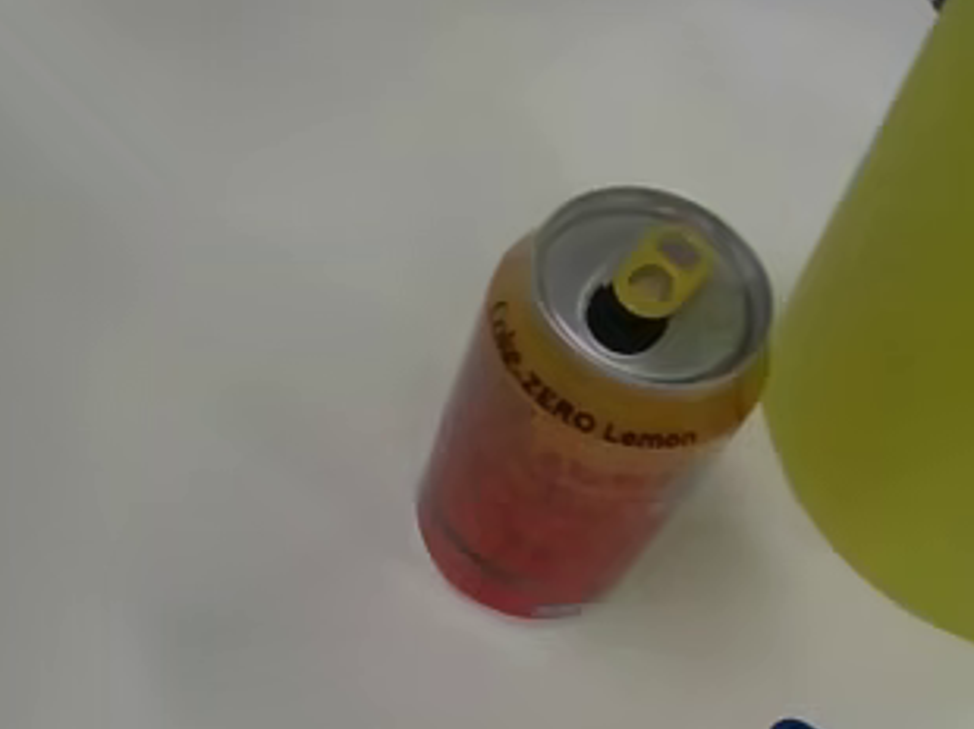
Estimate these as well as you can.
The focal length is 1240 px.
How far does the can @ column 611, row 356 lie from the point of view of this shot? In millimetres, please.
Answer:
about 261mm
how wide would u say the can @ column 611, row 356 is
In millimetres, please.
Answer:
about 60mm
